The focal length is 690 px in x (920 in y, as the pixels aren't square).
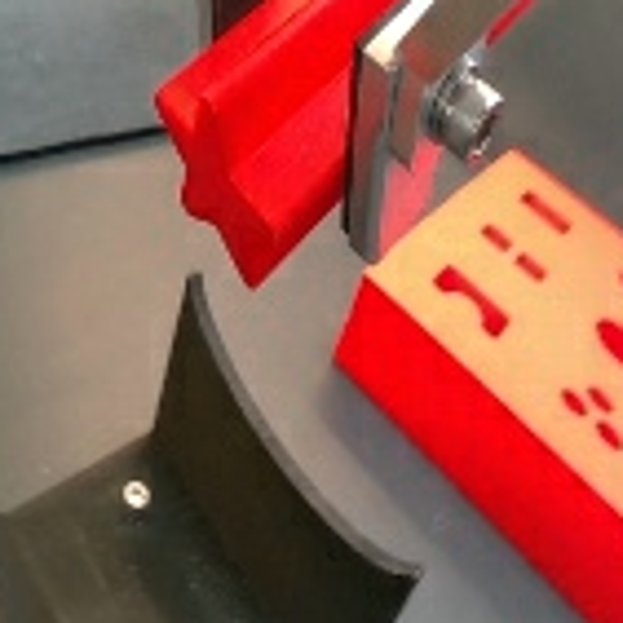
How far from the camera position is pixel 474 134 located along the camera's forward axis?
0.11 metres

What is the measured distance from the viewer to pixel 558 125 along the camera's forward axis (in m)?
0.59

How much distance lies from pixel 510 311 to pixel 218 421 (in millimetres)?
190

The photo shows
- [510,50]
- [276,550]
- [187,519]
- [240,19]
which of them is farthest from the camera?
[510,50]

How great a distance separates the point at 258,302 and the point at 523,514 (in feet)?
0.54

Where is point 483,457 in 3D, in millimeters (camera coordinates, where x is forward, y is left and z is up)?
(352, -86, -55)

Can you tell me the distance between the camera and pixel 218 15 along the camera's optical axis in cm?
13.2

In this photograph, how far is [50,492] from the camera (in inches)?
10.61

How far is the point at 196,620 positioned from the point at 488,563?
6.03 inches

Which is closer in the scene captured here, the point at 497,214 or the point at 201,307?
the point at 201,307

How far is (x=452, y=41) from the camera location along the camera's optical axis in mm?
105

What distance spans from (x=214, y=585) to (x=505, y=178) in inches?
12.65

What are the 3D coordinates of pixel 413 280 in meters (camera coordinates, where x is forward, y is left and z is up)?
(0.373, -0.054, 0.013)

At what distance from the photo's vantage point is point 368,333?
0.37 meters

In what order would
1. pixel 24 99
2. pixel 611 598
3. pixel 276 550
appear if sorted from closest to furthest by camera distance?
pixel 276 550 → pixel 611 598 → pixel 24 99

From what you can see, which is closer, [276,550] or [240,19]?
[240,19]

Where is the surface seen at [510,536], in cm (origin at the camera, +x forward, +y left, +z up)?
(35.5, -10.0, -8.5)

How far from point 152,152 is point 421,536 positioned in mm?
250

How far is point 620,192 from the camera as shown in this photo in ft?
1.87

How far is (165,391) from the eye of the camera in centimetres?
29.2

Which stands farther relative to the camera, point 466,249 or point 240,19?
point 466,249

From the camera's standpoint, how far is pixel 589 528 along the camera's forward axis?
0.33m

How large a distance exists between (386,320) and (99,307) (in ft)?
0.48
